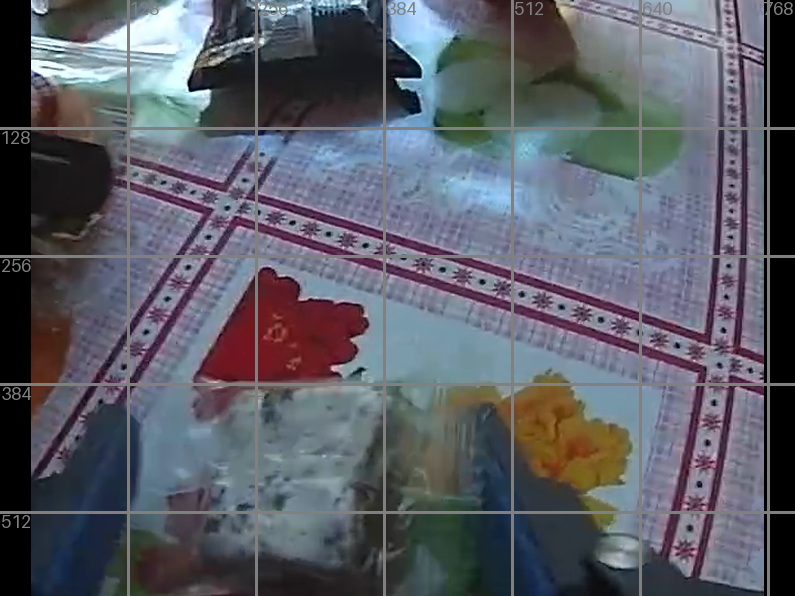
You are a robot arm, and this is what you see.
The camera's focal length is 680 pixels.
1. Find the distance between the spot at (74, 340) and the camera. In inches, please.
approx. 5.5 inches
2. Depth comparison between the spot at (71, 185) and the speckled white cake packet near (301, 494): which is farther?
the spot at (71, 185)
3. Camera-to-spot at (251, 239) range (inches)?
approx. 6.1 inches
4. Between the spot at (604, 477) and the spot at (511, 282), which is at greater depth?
the spot at (511, 282)
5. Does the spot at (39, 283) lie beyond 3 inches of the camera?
yes
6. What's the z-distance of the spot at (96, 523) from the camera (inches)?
approx. 3.3 inches
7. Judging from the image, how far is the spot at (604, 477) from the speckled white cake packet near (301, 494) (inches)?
approx. 2.5 inches
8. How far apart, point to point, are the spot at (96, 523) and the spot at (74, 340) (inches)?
approx. 2.6 inches
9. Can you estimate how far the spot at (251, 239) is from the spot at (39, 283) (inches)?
approx. 2.1 inches
